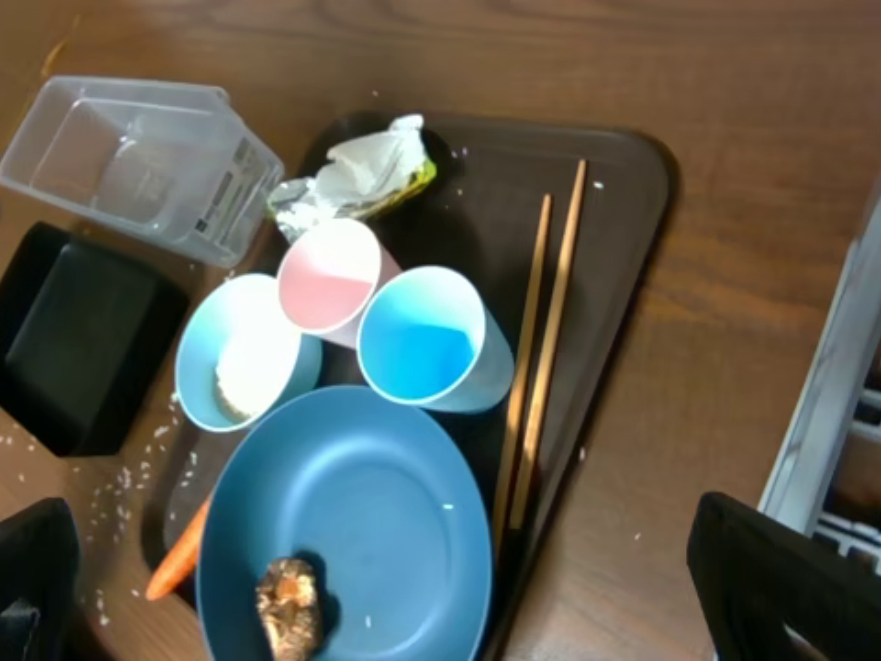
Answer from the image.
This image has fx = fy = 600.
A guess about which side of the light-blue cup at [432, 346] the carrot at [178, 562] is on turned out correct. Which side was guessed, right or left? left
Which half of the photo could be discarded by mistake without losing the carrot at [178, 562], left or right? right
